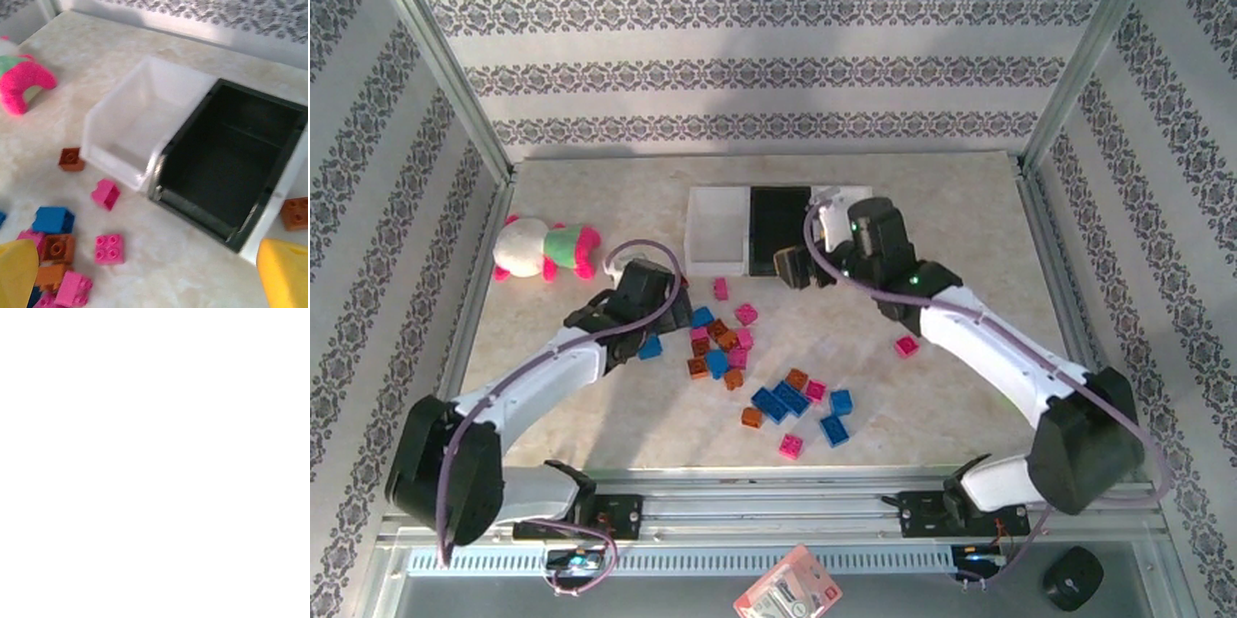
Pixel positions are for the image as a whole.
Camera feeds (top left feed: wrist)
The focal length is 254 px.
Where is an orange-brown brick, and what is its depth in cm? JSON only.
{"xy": [299, 213], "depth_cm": 27.6}
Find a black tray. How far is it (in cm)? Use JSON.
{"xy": [236, 161], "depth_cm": 35.1}
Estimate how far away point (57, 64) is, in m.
0.550
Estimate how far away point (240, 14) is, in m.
0.437
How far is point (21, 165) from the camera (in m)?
0.411
